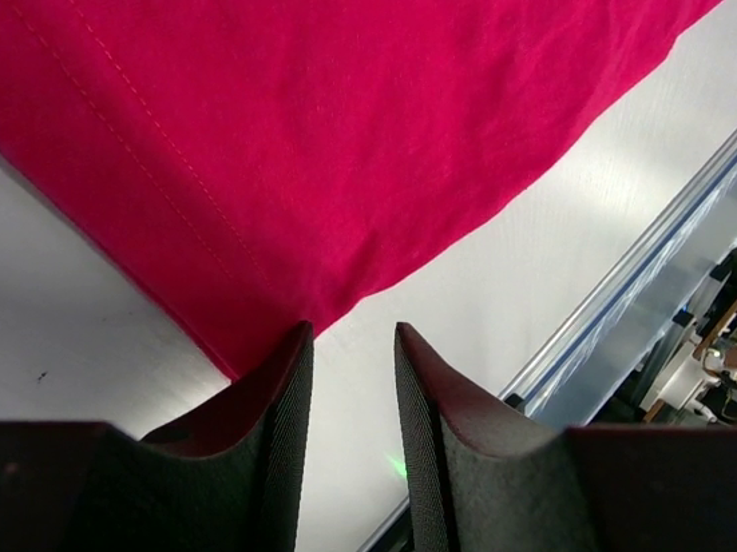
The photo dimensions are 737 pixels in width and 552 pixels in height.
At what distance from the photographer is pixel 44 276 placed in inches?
3.66

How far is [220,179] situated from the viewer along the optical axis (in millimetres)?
104

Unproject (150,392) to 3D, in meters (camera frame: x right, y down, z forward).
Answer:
(-0.054, 0.029, 0.128)

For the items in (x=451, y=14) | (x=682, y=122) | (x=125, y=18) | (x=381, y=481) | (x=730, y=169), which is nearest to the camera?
(x=125, y=18)

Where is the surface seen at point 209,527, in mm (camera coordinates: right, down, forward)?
(-17, 26, 55)

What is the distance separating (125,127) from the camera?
0.280 ft

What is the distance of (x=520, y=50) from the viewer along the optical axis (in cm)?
14.6

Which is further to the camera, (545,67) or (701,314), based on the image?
(701,314)

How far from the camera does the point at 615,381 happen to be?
0.809 metres

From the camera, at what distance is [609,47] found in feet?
0.568

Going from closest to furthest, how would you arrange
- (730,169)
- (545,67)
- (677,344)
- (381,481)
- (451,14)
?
(451,14), (545,67), (381,481), (730,169), (677,344)

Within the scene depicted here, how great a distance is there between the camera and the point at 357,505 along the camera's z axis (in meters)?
0.294

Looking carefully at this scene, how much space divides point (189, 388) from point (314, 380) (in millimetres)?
53

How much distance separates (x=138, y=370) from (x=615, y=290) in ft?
1.370

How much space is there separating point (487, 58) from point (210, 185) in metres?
0.082

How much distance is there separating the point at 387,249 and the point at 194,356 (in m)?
0.062

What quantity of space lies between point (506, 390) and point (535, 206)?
189 millimetres

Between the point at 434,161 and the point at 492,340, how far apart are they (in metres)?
0.172

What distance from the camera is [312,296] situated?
145 millimetres

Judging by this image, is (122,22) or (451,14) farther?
(451,14)

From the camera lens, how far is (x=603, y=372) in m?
0.656

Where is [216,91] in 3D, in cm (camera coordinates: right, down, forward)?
(-2.7, -3.3, 9.3)

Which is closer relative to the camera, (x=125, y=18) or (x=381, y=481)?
(x=125, y=18)
